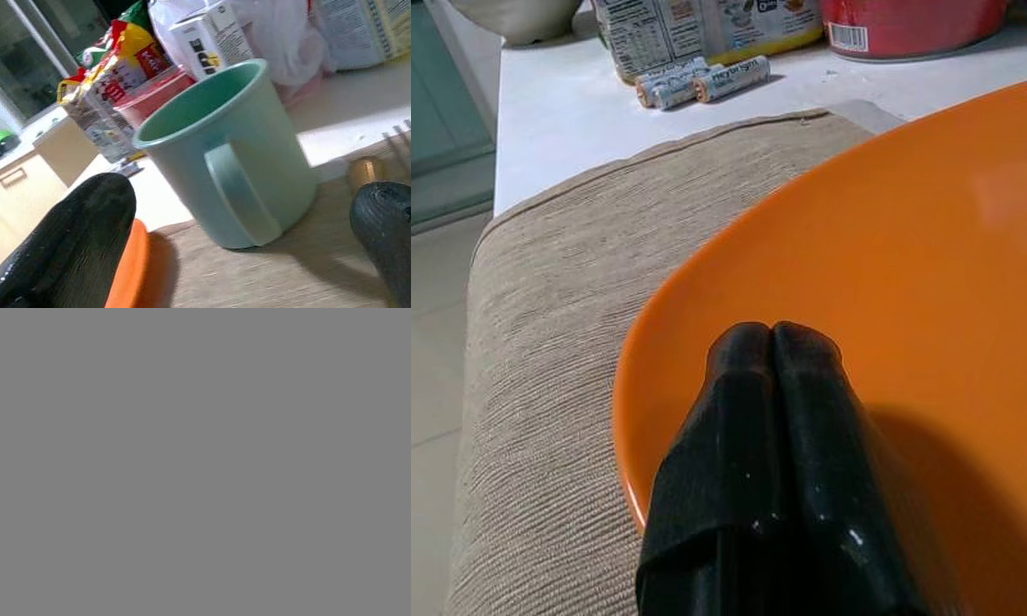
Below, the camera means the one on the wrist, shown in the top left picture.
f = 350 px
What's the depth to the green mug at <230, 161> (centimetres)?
The green mug at <230, 161> sits 14.5 cm from the camera.
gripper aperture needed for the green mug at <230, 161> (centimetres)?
The physical width of the green mug at <230, 161> comes out to 7.3 cm.
